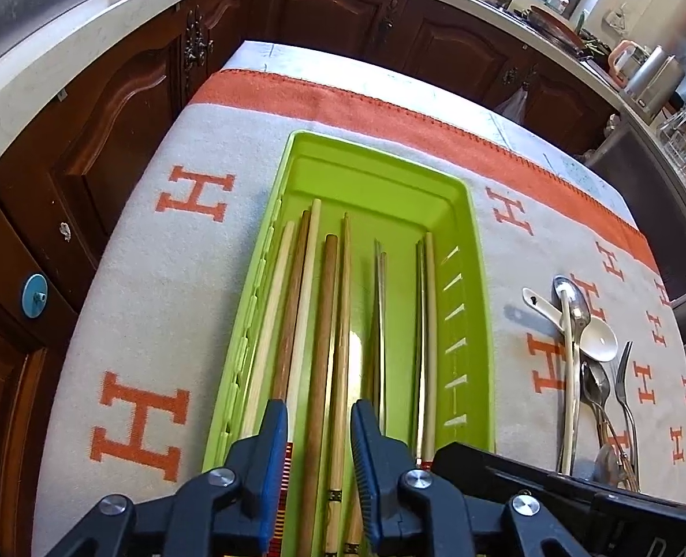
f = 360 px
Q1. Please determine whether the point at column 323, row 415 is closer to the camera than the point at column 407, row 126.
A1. Yes.

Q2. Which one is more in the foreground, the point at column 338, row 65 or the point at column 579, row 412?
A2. The point at column 579, row 412.

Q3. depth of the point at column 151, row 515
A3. 5.9 centimetres.

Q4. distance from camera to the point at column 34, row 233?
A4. 19.7 centimetres.

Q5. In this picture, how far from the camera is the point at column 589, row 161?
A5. 91.9 centimetres.

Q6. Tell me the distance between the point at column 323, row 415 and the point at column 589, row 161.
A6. 121.3 centimetres.

